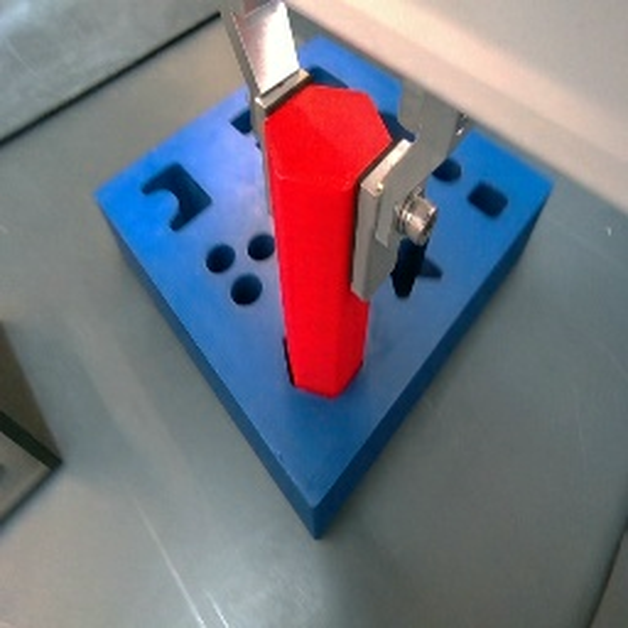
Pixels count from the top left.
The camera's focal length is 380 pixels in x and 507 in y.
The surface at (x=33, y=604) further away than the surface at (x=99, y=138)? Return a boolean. false
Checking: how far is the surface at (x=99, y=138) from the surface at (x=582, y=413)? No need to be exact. 0.44 metres
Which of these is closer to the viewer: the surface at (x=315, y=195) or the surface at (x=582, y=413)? the surface at (x=315, y=195)
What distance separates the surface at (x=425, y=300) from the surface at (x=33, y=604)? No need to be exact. 0.25 metres
